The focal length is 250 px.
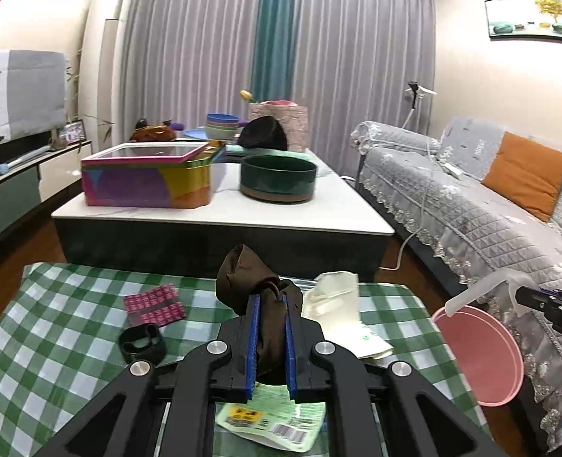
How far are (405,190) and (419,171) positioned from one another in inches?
5.09

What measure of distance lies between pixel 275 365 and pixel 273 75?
213.8 cm

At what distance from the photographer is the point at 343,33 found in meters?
1.671

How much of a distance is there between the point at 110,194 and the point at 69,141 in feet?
4.770

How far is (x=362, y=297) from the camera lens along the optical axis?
0.368 metres

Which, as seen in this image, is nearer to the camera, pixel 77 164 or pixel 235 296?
pixel 235 296

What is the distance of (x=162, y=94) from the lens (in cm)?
179.0

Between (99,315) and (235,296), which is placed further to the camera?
(99,315)

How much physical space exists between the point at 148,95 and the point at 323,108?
1.569 m

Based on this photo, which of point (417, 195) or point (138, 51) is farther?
point (138, 51)

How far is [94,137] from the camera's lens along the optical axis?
4.429 feet

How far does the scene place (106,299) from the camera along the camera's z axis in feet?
0.957

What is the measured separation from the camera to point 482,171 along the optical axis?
118.3cm

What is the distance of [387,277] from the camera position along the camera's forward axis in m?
0.943

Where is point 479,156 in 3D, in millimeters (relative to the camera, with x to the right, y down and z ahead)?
(1320, -490, 1212)

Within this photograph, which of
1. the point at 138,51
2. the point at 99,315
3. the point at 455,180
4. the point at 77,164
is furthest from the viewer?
the point at 138,51

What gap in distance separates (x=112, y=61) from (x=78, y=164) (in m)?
0.833

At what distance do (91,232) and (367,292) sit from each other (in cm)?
46.5

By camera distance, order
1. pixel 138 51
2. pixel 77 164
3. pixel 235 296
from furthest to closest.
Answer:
pixel 138 51 > pixel 77 164 > pixel 235 296

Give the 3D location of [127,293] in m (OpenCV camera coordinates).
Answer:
(-0.227, 0.095, 0.311)

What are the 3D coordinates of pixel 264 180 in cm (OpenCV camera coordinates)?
(-2.6, -7.8, 39.9)

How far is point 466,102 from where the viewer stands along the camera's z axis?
1408 mm

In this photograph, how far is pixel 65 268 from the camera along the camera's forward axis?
12.58 inches
